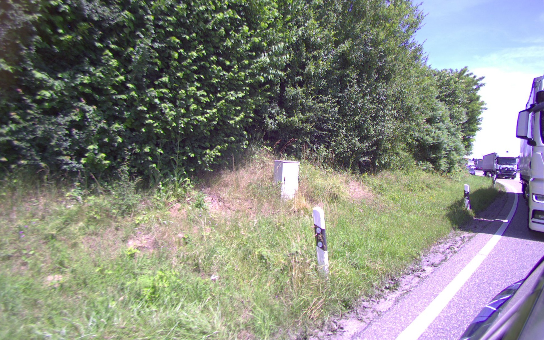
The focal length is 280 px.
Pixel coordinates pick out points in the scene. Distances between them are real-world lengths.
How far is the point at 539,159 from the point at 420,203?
4.59 meters

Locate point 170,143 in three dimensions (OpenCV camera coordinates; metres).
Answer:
(-1.93, -0.44, 5.58)

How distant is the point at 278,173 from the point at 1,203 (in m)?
5.04

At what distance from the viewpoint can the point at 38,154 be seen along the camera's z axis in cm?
426

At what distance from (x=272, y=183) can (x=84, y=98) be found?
159 inches

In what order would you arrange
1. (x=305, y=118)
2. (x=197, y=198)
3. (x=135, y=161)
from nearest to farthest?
(x=135, y=161) < (x=197, y=198) < (x=305, y=118)

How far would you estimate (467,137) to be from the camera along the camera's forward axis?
26.1m

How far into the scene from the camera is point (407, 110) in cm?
1389

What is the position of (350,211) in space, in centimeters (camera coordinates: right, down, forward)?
(208, 109, 716)

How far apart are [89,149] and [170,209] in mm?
1667

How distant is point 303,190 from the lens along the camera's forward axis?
24.9 feet

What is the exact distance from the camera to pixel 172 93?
17.0 feet

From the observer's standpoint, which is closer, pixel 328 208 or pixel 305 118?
pixel 328 208

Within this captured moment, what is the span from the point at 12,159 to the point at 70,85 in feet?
4.67

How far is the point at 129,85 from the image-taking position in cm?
443

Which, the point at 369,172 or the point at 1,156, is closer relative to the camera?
the point at 1,156

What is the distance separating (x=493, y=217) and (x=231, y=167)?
8214mm

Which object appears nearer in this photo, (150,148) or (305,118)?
(150,148)

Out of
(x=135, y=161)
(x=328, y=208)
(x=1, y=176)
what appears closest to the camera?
(x=1, y=176)

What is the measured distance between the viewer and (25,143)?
3.86 meters

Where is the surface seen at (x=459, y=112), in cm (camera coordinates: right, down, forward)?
(1454, -397, 2138)

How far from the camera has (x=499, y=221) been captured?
793 cm

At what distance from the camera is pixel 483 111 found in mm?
24768
